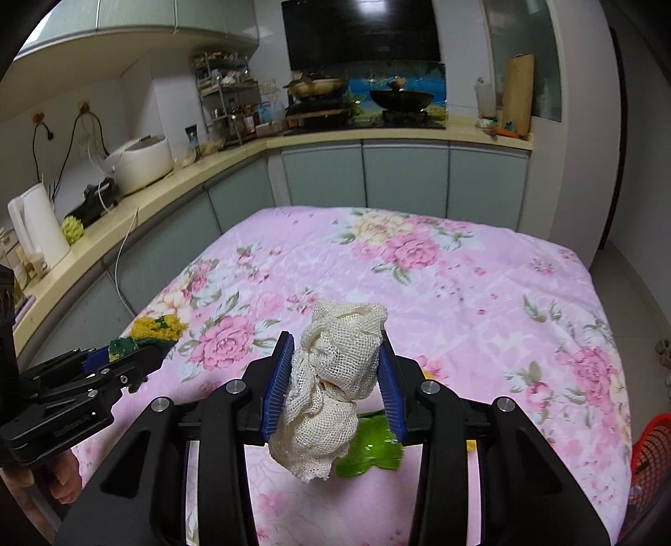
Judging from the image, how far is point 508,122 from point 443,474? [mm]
1352

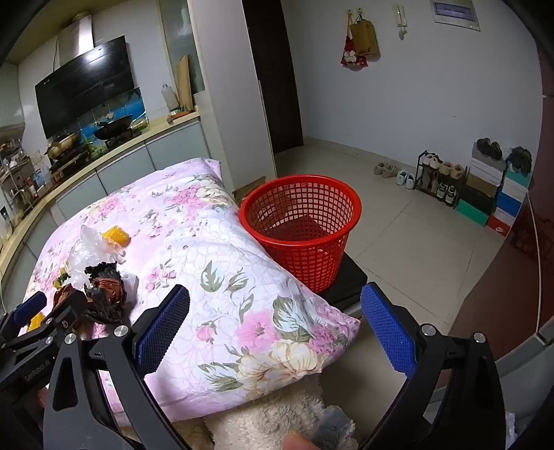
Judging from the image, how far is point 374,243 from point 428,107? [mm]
1218

